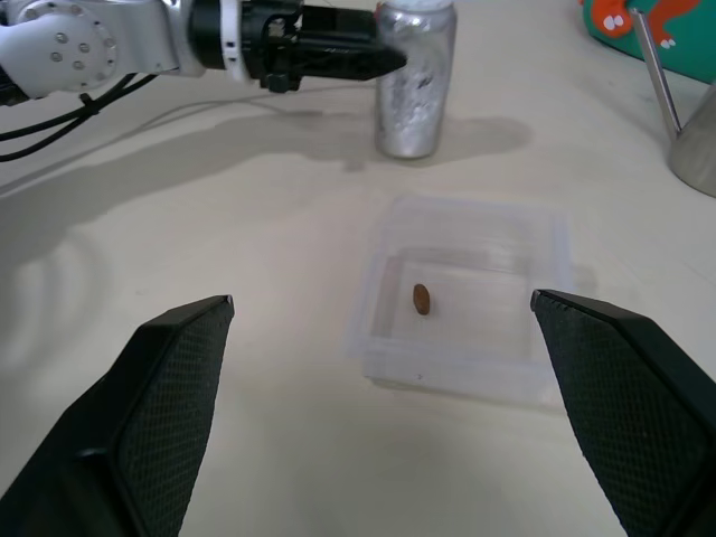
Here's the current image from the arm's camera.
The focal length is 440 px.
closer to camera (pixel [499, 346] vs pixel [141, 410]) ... Pixel [141, 410]
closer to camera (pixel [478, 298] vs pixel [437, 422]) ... Pixel [437, 422]
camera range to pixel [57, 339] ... 28 centimeters
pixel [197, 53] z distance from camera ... 31 centimeters
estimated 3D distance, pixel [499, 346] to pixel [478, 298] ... 4 centimeters
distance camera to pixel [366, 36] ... 30 centimeters
